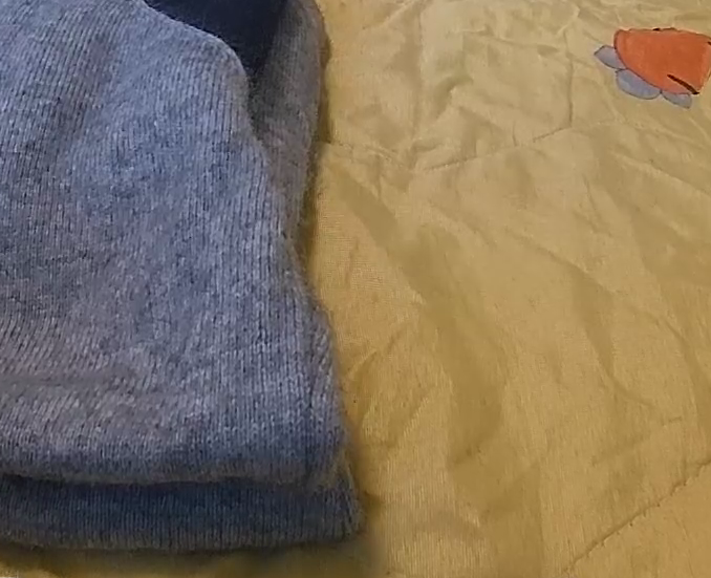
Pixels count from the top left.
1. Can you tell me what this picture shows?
A folded grey knitted garment lies on a wrinkled yellow quilted cover, with an orange and grey printed shape near the top right corner.
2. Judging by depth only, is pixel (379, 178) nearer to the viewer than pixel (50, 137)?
No.
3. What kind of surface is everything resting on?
It is a wrinkled yellow fabric cover with stitched quilting lines.
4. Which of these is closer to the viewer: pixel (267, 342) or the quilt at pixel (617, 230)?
Pixel (267, 342).
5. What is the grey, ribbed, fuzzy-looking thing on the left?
A folded knitted garment
